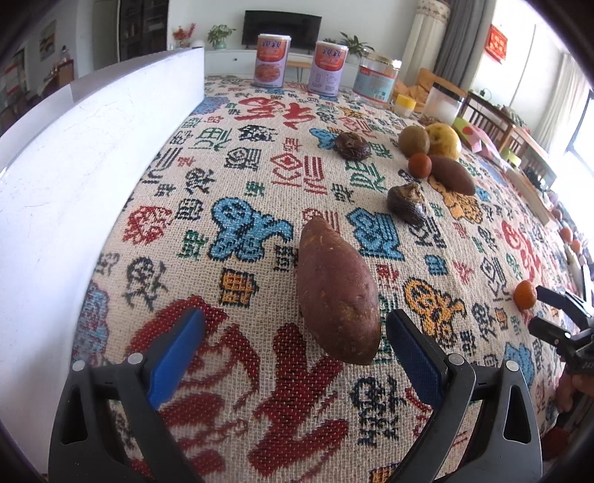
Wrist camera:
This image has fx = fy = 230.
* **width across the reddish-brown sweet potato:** 3.8 centimeters
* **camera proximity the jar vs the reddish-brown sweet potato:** the reddish-brown sweet potato
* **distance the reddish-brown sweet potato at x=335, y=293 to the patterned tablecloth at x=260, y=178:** 13.3 centimeters
